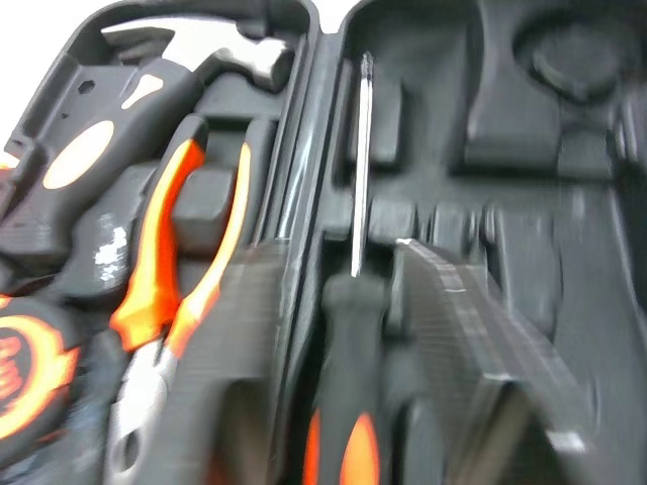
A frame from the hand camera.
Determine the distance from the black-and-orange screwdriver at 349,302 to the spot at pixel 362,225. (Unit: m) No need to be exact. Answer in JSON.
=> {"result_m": 0.03}
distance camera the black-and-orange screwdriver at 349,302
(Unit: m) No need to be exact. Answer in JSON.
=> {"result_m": 0.13}
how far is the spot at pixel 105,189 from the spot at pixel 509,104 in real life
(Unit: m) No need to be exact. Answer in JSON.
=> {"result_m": 0.16}
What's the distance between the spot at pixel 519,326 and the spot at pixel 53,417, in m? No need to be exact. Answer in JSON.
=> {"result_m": 0.13}
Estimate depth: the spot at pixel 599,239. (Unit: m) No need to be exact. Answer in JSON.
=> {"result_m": 0.14}
